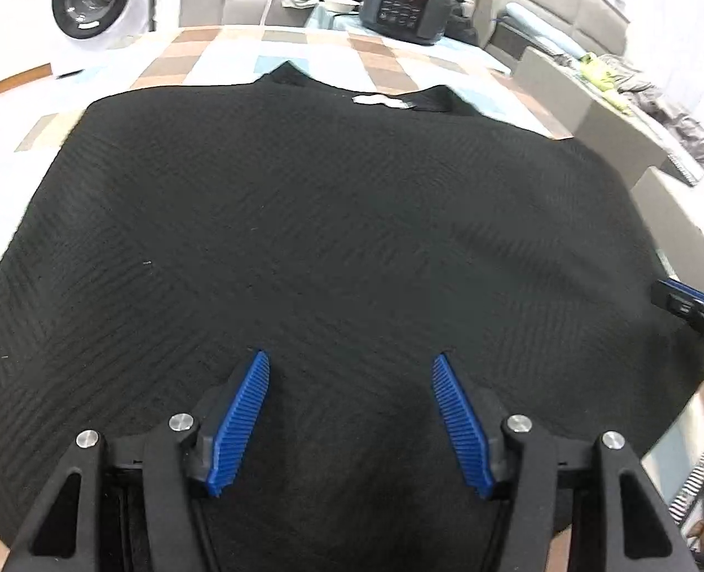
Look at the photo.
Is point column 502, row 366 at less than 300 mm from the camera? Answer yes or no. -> yes
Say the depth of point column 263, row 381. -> 110 mm
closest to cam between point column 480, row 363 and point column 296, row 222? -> point column 480, row 363
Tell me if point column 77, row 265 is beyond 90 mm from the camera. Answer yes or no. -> yes
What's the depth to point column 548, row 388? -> 138 mm
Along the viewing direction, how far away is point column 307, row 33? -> 402 mm
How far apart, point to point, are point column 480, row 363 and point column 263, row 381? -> 91 mm
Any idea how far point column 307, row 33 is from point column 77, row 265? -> 464 mm
